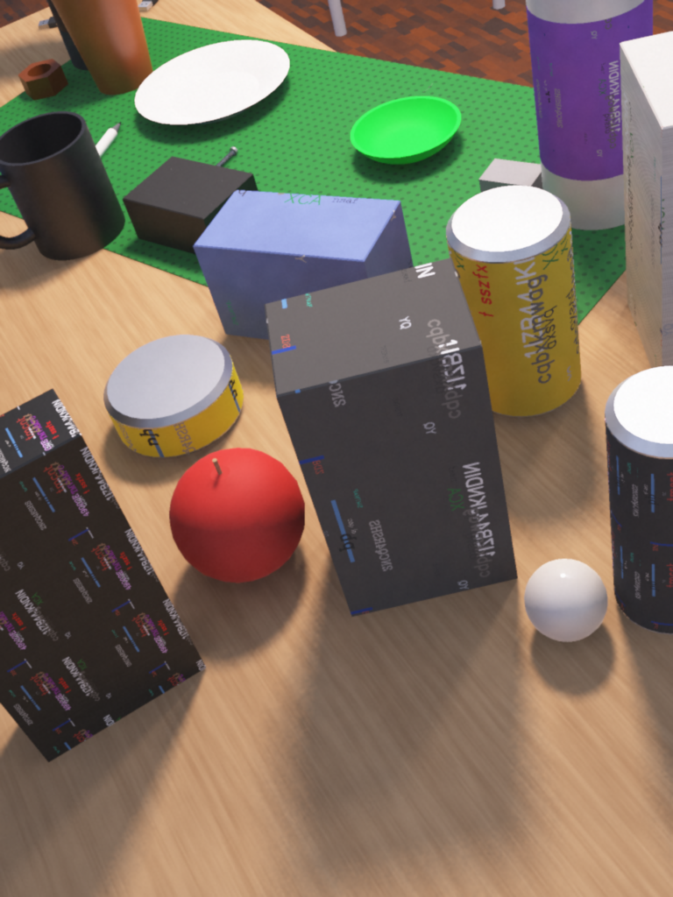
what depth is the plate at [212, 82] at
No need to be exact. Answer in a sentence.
The z-distance from the camera to the plate at [212, 82] is 1.02 m.
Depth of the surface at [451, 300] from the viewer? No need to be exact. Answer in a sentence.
By my estimate, the surface at [451, 300] is 0.48 m from the camera.
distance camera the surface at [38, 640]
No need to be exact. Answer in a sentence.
The surface at [38, 640] appears at a camera distance of 0.51 m.
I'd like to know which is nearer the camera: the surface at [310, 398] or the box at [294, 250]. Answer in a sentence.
Between the box at [294, 250] and the surface at [310, 398], the nearer to the camera turns out to be the surface at [310, 398].
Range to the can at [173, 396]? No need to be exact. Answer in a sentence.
The distance between the lens and the can at [173, 396] is 0.68 m.
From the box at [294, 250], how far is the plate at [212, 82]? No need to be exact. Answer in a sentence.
The segment joining the box at [294, 250] and the plate at [212, 82] has a length of 0.41 m.
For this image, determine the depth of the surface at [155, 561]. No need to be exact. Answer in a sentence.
The surface at [155, 561] has a depth from the camera of 0.64 m.
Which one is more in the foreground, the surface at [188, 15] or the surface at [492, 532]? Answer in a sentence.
Comparing the surface at [188, 15] and the surface at [492, 532], the smaller distance from the camera belongs to the surface at [492, 532].
